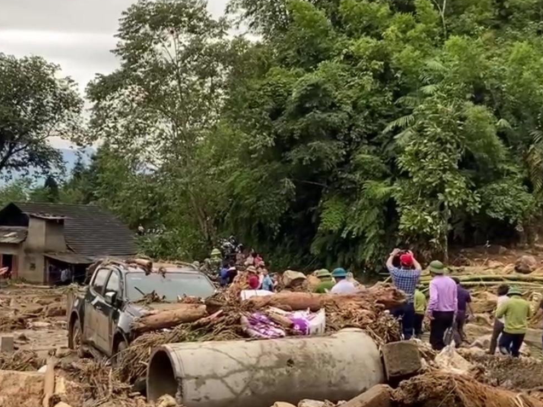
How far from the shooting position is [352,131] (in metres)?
24.2

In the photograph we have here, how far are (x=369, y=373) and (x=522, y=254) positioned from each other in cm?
1452

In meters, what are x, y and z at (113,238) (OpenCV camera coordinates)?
(-7.93, 1.74, 41.78)

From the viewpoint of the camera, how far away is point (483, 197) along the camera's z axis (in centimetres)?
2248

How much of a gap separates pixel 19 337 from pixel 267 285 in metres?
5.99

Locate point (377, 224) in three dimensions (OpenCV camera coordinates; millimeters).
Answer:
(2851, 557, 22941)

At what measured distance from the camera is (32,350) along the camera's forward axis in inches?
608

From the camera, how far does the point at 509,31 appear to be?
28351 millimetres

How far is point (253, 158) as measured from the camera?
84.7ft

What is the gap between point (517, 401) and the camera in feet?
24.3

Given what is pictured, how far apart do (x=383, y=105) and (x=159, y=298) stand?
1442cm

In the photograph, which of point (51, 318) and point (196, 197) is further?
point (196, 197)

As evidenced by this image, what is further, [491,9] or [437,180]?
[491,9]

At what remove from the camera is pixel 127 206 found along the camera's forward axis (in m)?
30.5

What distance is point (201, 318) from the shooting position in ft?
33.6

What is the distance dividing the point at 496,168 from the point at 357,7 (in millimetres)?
7205

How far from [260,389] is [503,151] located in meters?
15.7

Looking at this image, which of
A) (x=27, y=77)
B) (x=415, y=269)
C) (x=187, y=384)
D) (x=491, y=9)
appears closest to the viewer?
(x=187, y=384)

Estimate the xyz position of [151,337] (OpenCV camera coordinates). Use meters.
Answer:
(-1.43, 1.60, 9.96)

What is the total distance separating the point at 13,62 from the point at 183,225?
31.2 meters

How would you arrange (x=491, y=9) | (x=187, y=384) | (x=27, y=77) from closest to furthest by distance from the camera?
(x=187, y=384) → (x=491, y=9) → (x=27, y=77)

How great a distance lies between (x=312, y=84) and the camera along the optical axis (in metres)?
24.0

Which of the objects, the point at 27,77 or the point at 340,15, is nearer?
the point at 340,15
